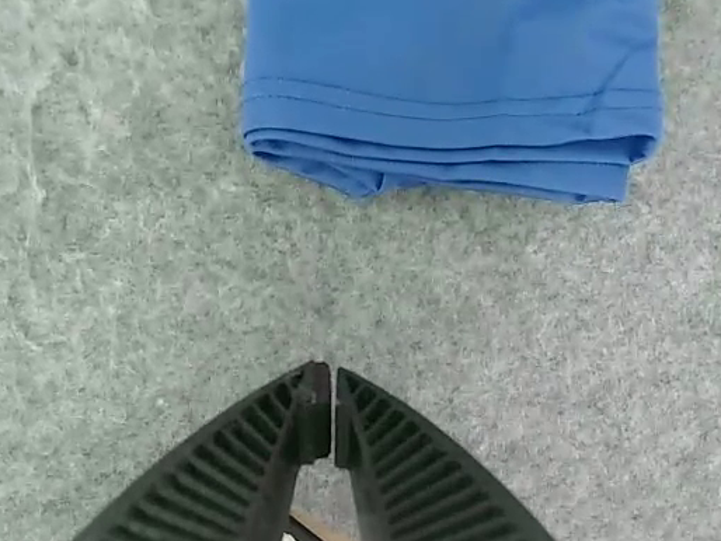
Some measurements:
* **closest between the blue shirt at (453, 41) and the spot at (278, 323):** The blue shirt at (453, 41)
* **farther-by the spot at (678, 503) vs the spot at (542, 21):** 5.6 cm
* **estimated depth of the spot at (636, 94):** 21.1 cm
